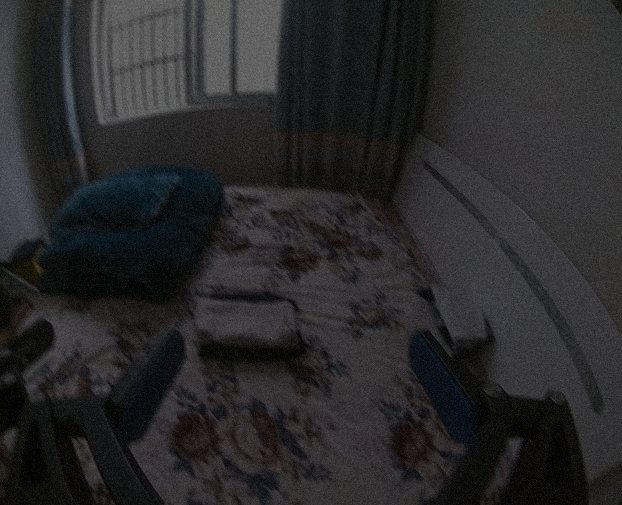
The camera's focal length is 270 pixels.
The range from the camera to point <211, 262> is 3.4 feet.
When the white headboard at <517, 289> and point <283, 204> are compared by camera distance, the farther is point <283, 204>.
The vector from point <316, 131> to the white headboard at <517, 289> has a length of 4.5 feet.
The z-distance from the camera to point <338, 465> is 1.7 feet.
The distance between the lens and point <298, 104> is 4.6 feet.
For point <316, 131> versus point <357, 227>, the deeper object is point <316, 131>.
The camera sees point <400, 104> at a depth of 4.5 feet.
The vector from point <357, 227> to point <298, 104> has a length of 2.6 feet.
